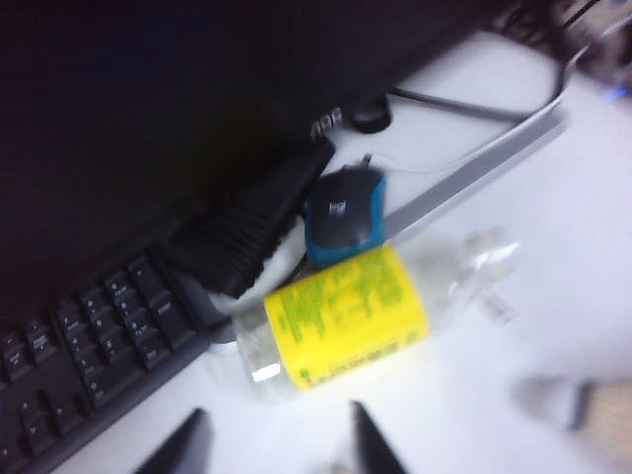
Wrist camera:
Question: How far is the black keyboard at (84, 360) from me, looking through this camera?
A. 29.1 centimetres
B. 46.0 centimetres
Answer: A.

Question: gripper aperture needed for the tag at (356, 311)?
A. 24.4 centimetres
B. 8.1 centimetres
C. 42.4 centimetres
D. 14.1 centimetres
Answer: B.

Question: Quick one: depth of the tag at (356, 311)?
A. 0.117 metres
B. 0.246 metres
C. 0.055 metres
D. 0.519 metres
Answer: B.

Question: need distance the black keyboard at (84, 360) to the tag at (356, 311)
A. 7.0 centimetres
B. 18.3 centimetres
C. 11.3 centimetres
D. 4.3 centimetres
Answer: B.

